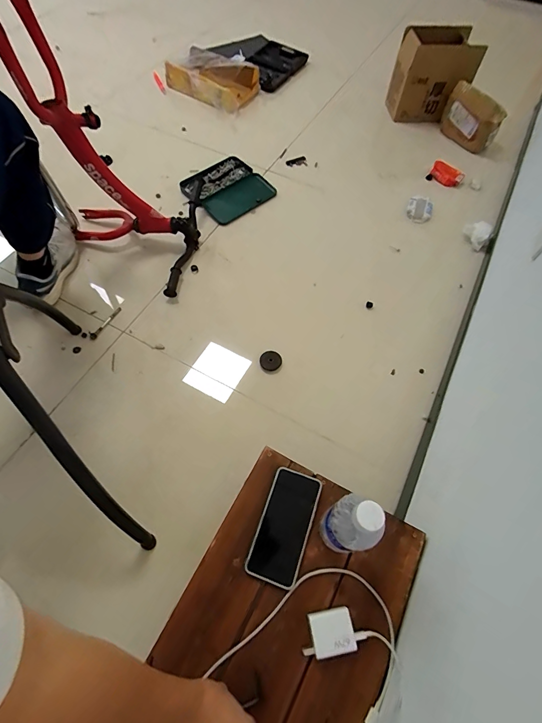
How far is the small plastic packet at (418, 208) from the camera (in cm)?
119.6
